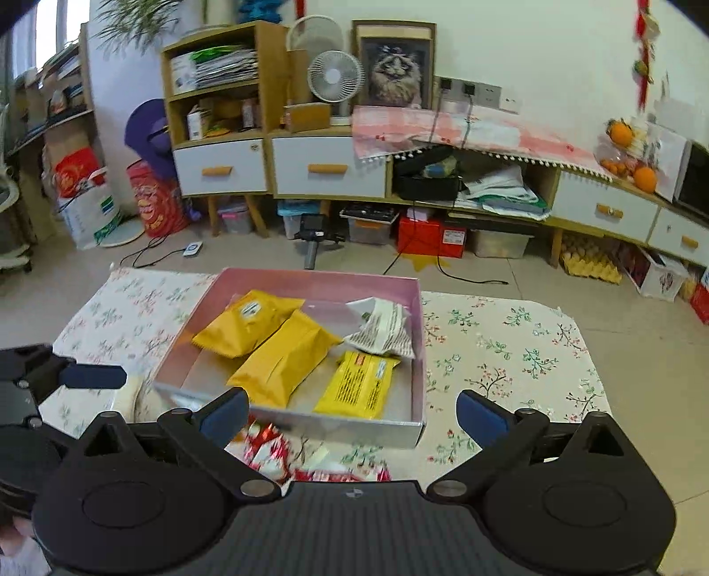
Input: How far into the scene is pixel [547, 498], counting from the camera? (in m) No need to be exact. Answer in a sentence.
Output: Its depth is about 0.05 m.
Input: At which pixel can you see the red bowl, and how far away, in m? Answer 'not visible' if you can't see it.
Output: not visible
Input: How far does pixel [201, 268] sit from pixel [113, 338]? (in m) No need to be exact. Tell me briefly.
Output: Around 0.73 m.
